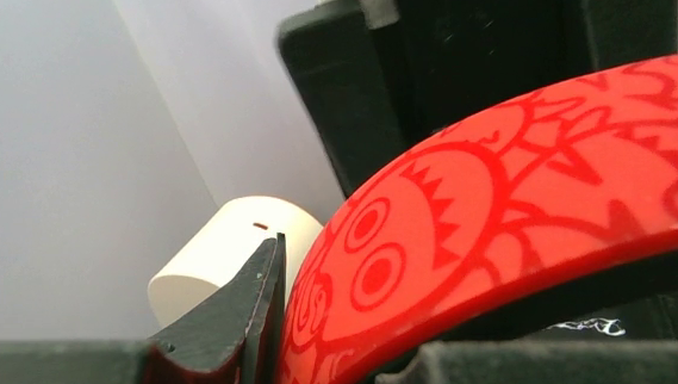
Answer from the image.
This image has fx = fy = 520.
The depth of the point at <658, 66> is 6.7 cm.
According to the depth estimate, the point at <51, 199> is 72.2 cm from the camera.
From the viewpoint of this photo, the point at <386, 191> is 8.1 cm away.
